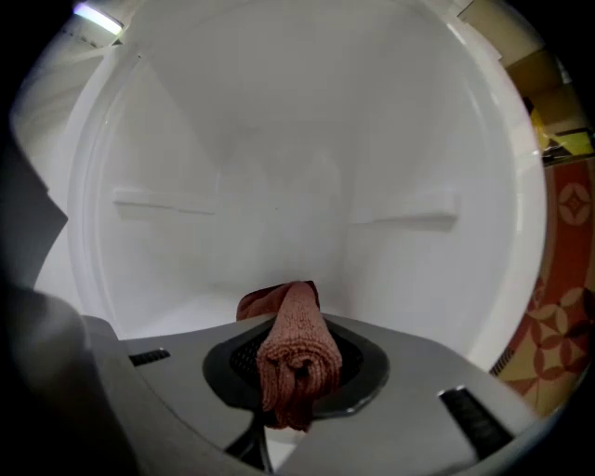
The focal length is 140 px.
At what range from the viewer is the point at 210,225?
7.34 inches

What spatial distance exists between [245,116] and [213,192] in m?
0.128

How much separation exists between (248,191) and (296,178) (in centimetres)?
7.1

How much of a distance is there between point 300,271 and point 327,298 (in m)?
0.057

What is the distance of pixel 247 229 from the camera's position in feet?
0.648

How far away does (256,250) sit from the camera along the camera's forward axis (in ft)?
0.654

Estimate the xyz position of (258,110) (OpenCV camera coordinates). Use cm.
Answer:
(-5.6, -18.7, 15.8)

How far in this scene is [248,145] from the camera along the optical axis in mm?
187

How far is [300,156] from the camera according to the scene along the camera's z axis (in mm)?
186

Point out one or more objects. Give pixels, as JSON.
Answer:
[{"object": "cloth", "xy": [296, 346]}]

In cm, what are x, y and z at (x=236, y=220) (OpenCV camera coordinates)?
(-9.0, -2.6, 19.6)

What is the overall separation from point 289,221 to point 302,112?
0.164 m

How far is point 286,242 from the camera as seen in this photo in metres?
0.196

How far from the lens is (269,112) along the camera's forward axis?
0.164 meters

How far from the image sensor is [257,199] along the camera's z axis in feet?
0.638
